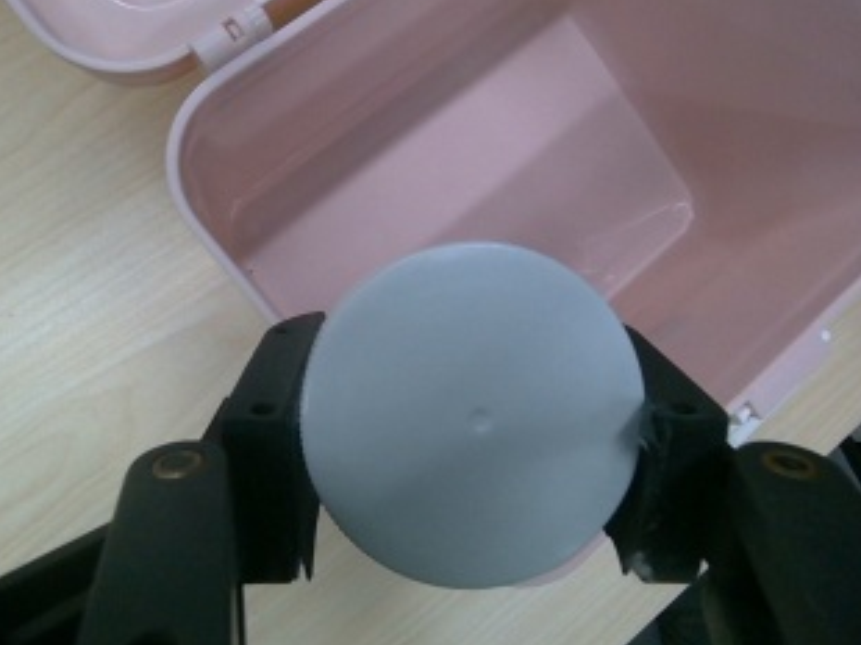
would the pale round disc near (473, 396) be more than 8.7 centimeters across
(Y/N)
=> N
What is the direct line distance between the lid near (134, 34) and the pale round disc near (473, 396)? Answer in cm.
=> 14.0 centimeters
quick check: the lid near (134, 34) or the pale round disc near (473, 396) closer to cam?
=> the pale round disc
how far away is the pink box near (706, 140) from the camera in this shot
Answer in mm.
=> 282 millimeters
